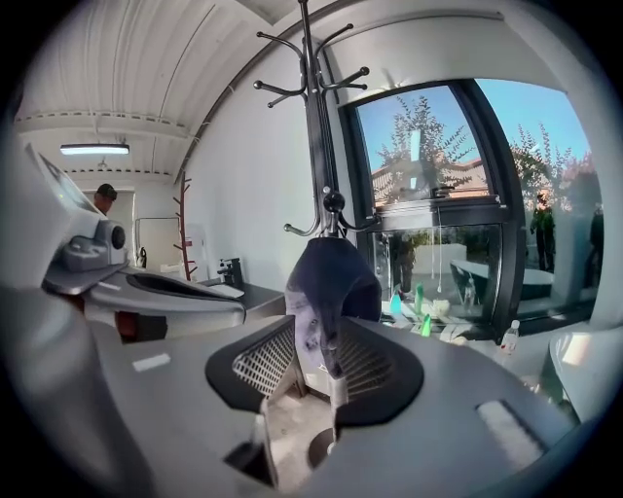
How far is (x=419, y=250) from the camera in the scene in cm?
66.2

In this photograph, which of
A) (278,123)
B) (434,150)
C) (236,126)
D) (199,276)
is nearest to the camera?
(434,150)

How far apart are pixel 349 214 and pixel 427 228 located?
382mm

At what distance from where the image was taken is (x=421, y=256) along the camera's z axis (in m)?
0.657

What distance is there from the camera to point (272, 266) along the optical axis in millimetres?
746

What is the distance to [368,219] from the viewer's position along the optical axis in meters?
0.713

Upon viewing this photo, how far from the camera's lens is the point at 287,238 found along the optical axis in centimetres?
67.0

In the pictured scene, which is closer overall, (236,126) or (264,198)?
(264,198)

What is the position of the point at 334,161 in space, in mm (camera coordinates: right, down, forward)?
(41, -163, 260)

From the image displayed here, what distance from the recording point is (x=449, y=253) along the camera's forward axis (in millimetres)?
577

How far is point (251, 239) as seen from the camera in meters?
0.835

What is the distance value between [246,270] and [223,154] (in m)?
1.062

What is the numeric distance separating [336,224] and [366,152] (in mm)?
692

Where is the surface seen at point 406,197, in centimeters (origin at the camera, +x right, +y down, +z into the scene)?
(44.8, -23.3, 62.1)

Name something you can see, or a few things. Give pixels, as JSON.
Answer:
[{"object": "person", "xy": [105, 195]}]

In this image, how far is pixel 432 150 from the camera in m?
0.516

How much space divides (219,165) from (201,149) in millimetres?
989

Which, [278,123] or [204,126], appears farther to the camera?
[204,126]
